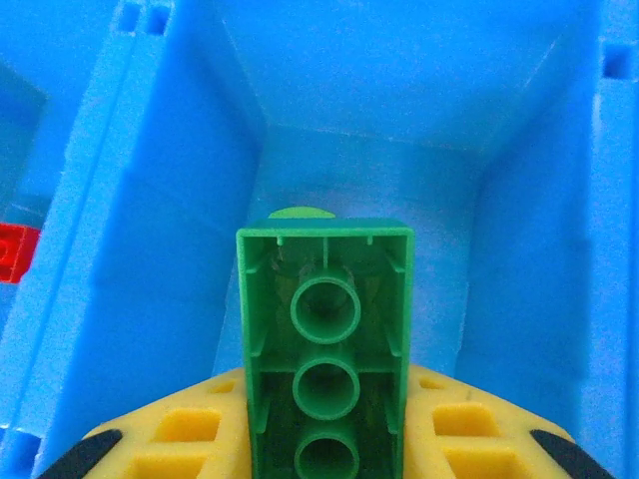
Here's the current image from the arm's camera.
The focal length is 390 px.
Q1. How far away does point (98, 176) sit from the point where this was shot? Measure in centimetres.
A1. The estimated depth of point (98, 176) from the camera is 11.6 centimetres.

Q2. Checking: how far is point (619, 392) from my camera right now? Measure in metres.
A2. In camera coordinates, point (619, 392) has a depth of 0.091 metres.

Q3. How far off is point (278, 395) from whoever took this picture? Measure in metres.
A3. Point (278, 395) is at a depth of 0.078 metres.

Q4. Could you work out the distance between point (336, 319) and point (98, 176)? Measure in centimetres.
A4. The segment joining point (336, 319) and point (98, 176) has a length of 8.7 centimetres.

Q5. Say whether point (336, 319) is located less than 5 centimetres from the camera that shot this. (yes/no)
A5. No

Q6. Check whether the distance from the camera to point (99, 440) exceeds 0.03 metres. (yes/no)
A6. Yes

